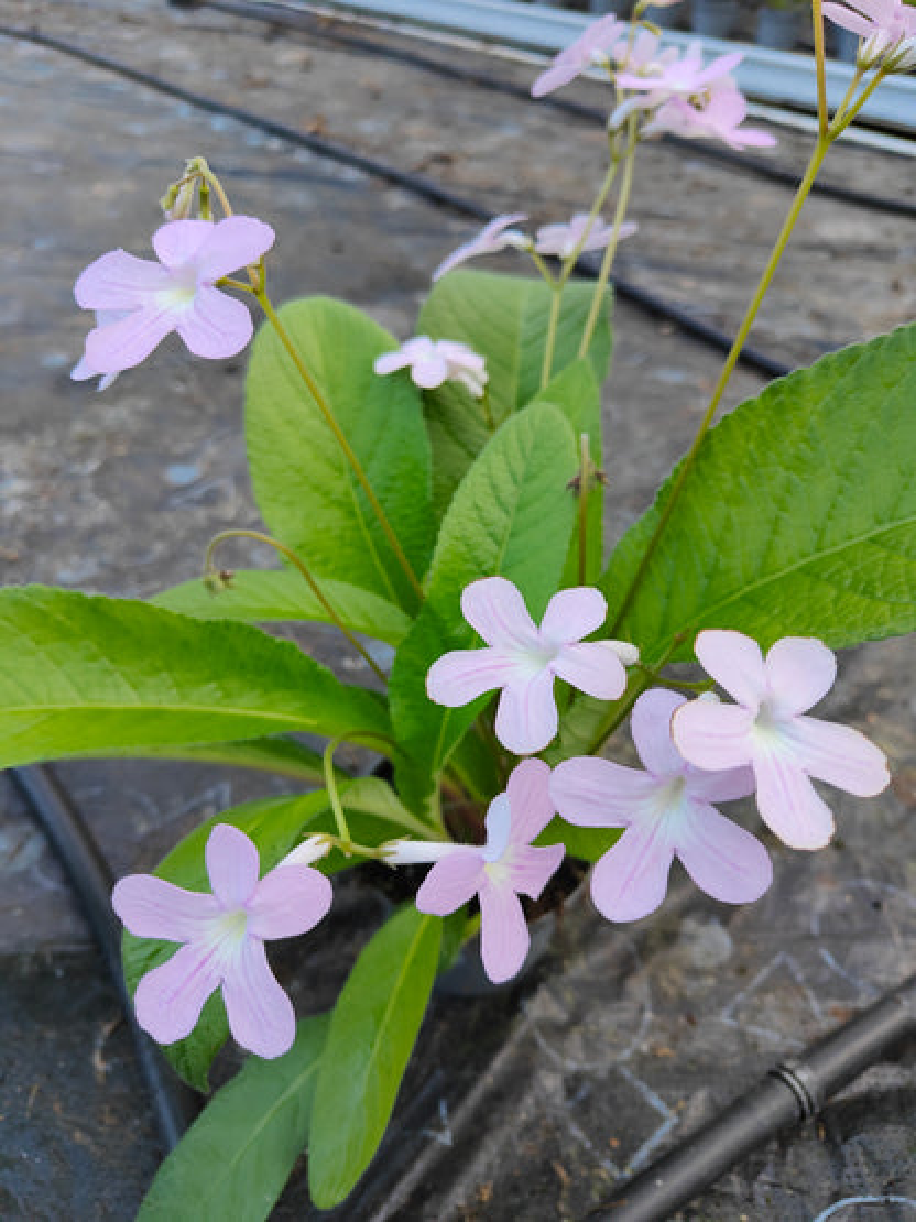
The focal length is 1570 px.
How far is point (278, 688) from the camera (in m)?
0.417
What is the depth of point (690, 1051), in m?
0.498
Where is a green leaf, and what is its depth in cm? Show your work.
Position in the image: (470, 549)
Opposite edges: (399, 791), (553, 408)
Apparent size = √((553 − 399)² + (791 − 408)²) = 413 px
Physical size ≈ 10.8 cm
Distance = focal length × physical size / apparent size = 1570 × 10.8 / 413 = 41.1 cm
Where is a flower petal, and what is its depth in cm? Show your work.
Position in the image: (256, 1002)
Opposite edges: (243, 941), (271, 1055)
Apparent size = √((271 − 243)² + (1055 − 941)²) = 117 px
Physical size ≈ 2.3 cm
Distance = focal length × physical size / apparent size = 1570 × 2.3 / 117 = 30.9 cm
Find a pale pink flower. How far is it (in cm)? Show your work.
Position in the image: (661, 820)
Opposite edges: (593, 756), (738, 901)
Apparent size = √((738 − 593)² + (901 − 756)²) = 205 px
Physical size ≈ 3.9 cm
Distance = focal length × physical size / apparent size = 1570 × 3.9 / 205 = 29.9 cm
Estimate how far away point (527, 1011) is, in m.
0.510
